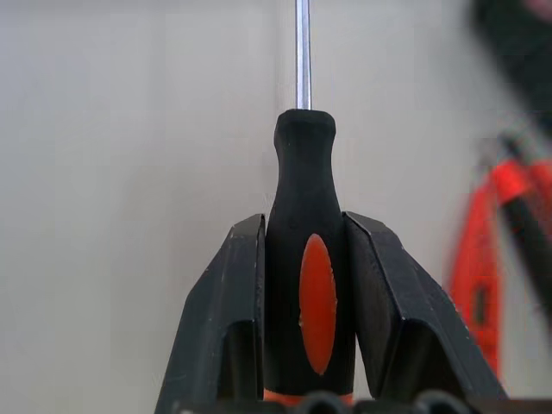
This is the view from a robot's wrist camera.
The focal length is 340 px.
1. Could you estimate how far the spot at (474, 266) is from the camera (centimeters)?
13.4
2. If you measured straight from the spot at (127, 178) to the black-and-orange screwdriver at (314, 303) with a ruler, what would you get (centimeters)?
9.6
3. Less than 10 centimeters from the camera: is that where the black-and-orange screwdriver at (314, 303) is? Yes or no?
yes
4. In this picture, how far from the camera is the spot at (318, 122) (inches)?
3.7
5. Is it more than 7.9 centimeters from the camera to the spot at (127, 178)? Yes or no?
yes
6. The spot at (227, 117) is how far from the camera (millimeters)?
154
